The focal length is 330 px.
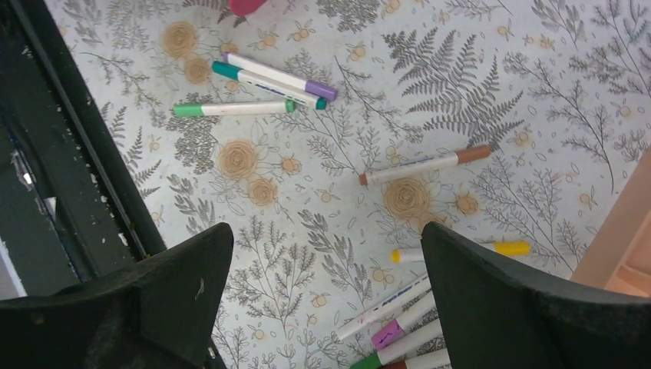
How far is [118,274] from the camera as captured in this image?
8.8cm

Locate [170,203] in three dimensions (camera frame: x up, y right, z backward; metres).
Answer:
(-0.015, -0.163, -0.341)

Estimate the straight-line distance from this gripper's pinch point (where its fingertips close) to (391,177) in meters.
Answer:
0.18

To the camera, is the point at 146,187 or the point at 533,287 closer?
the point at 533,287

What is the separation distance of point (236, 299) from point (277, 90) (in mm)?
210

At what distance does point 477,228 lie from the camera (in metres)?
0.31

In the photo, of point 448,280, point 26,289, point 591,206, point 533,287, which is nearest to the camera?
point 533,287

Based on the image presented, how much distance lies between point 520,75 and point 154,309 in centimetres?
35.5

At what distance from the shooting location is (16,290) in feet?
1.13

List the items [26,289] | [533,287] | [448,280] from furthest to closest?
[26,289]
[448,280]
[533,287]

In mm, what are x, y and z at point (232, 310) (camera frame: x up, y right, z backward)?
(-121, -95, -327)

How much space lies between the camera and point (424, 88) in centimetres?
32.5

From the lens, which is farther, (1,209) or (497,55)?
(1,209)

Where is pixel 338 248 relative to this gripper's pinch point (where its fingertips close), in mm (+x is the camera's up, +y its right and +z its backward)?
(-40, 10, -172)

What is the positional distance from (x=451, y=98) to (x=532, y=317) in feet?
0.94

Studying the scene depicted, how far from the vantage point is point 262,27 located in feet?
1.13

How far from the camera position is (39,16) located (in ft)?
1.22

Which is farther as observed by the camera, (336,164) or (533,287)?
(336,164)

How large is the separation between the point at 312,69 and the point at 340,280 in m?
0.21

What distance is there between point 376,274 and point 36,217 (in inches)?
14.23

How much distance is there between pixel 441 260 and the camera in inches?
4.88

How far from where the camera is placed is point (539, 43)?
0.32 metres

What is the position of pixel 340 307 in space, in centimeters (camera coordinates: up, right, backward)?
(-11.4, 1.1, -31.8)

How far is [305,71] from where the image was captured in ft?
1.11

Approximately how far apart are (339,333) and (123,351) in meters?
0.26

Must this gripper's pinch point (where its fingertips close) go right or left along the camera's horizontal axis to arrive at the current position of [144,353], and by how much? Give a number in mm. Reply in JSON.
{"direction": "left", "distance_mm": 43}

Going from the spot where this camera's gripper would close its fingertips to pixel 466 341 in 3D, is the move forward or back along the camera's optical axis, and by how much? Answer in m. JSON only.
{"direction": "back", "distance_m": 0.048}
